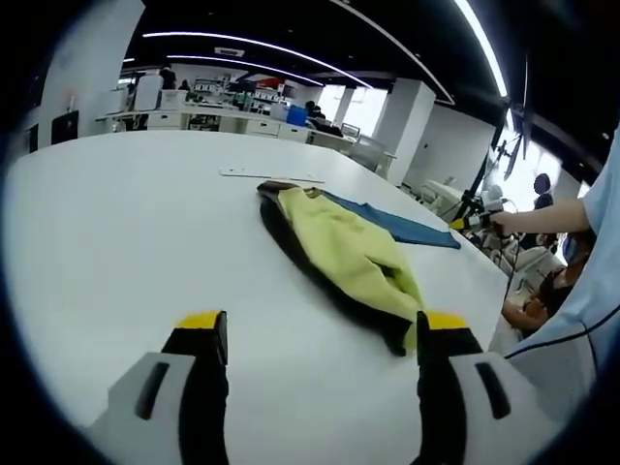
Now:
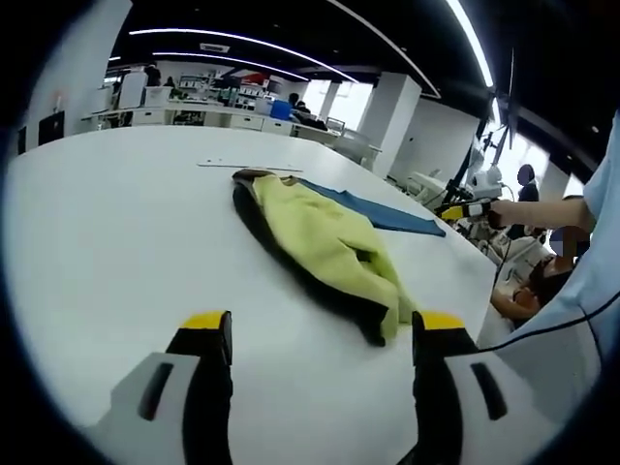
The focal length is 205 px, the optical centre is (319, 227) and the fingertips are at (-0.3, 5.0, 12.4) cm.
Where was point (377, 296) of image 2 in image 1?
[402, 312]
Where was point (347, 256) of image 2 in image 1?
[374, 272]
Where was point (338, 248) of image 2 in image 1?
[366, 265]
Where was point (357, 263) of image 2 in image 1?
[384, 279]
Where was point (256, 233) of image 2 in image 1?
[285, 248]
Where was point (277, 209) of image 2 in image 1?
[305, 224]
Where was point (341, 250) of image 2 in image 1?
[368, 267]
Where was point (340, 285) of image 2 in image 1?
[370, 301]
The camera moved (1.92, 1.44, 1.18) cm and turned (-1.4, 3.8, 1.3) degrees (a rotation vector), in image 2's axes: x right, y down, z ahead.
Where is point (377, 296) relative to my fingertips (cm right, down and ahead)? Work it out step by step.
Match in image 1: (402, 312)
Lens distortion: too large to triangulate
Depth: about 17.3 cm
Right of the camera: about 5.3 cm
Down from the camera: about 6.3 cm
From the fingertips = (right, down, depth) - fingertips = (5.3, 6.3, 17.3) - (-0.3, 5.0, 12.4) = (5.6, 1.3, 4.9) cm
Between the fingers? no
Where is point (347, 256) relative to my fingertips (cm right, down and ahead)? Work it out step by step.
Match in image 1: (374, 272)
Lens distortion: too large to triangulate
Depth: about 20.7 cm
Right of the camera = (x - centre x) * depth / focal length = (347 - 319) * 20.7 / 205 = 2.8 cm
Down from the camera = (y - centre y) * depth / focal length = (256 - 227) * 20.7 / 205 = 2.9 cm
From the fingertips = (right, down, depth) - fingertips = (2.8, 2.9, 20.7) - (-0.3, 5.0, 12.4) = (3.1, -2.1, 8.3) cm
Between the fingers? no
